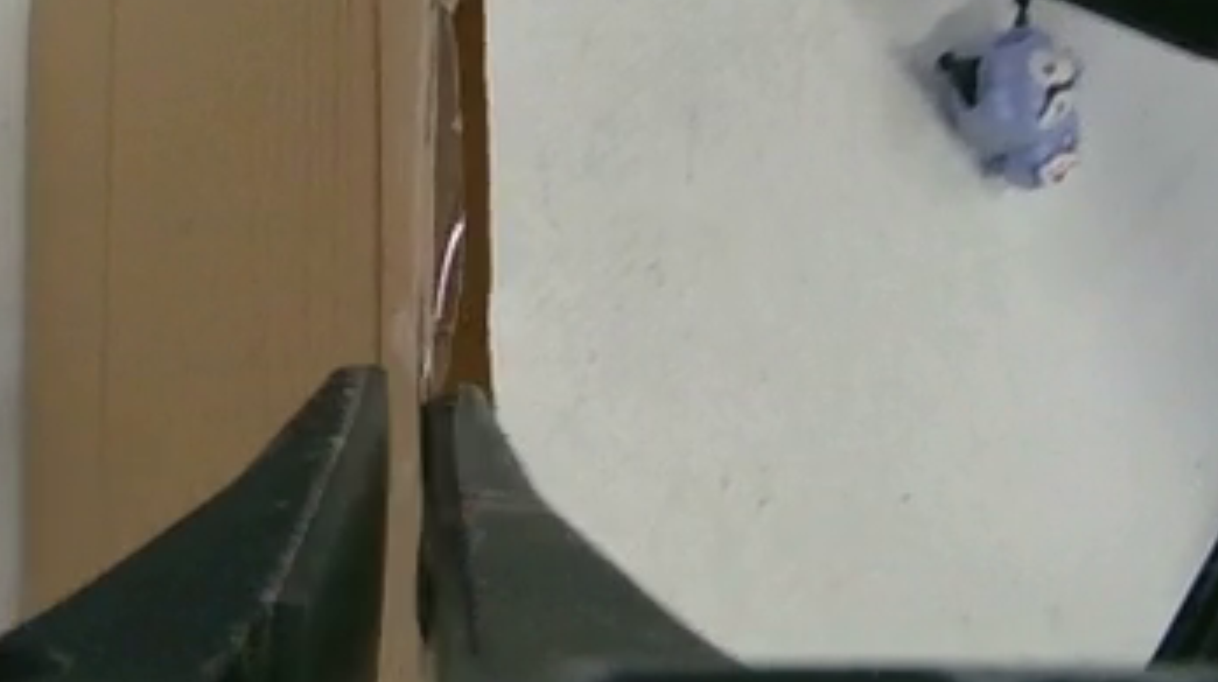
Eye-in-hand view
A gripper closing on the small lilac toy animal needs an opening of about 4.6cm.
